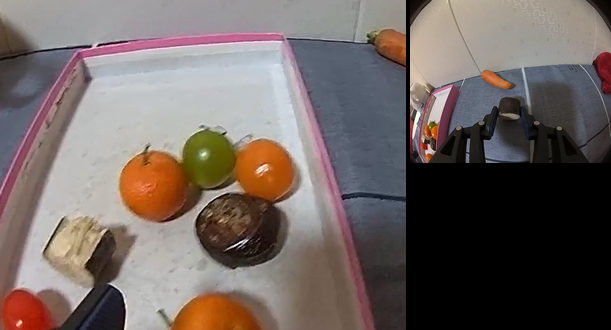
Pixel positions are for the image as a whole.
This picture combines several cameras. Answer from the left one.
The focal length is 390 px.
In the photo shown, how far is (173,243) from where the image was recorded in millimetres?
210

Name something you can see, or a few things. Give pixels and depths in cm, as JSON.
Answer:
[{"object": "green tomato", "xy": [208, 158], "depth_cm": 21.9}, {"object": "pink-rimmed tray", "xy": [333, 200], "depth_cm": 18.7}, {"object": "red tomato", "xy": [24, 317], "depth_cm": 16.1}, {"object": "dark round fruit", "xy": [238, 229], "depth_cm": 18.5}, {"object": "cut dark-skinned chunk", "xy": [79, 252], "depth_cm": 18.0}]

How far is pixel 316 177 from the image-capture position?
0.713 feet

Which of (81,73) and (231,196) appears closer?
(231,196)

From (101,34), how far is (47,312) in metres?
0.309

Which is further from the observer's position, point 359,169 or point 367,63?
point 367,63

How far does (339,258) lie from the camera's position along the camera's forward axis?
0.171 metres

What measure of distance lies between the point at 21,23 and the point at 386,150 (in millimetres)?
399

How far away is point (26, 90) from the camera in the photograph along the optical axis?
0.358 metres

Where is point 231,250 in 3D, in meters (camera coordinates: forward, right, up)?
(0.183, 0.013, -0.041)

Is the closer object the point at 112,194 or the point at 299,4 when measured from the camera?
the point at 112,194

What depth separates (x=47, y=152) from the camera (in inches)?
10.74

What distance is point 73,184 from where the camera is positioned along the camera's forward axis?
0.253 metres

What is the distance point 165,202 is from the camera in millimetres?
206

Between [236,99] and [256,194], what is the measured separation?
0.114 meters

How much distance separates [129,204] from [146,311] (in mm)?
58

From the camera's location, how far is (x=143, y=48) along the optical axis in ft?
1.101

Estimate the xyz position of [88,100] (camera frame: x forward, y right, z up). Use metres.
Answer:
(0.326, -0.102, 0.055)
